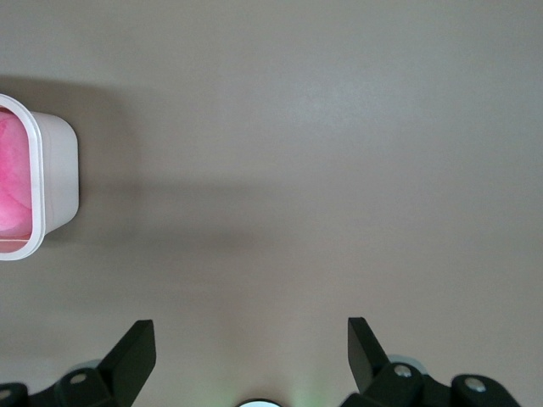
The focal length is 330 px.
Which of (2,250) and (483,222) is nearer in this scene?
(2,250)

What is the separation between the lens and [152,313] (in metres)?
0.65

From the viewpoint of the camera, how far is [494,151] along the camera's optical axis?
57.3cm

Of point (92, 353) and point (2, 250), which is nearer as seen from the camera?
point (2, 250)

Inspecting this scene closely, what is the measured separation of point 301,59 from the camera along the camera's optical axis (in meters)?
0.55

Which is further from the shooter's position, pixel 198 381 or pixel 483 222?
pixel 198 381

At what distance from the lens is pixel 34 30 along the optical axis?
549mm

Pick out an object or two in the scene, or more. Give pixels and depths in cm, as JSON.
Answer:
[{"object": "box", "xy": [59, 182], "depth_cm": 51.8}]

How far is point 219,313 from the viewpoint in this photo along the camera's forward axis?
2.128 feet

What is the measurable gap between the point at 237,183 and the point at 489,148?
45.0cm

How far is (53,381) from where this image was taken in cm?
68.9

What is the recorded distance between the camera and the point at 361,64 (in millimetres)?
549

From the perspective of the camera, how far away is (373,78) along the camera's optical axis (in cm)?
55.3

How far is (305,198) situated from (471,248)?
32.7cm

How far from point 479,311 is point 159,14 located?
0.80 m

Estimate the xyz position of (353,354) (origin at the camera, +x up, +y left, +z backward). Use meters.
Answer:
(-0.069, -0.037, -0.151)

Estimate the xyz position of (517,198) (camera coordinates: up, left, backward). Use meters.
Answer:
(0.011, -0.441, -0.589)

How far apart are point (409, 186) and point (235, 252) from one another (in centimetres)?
34.1
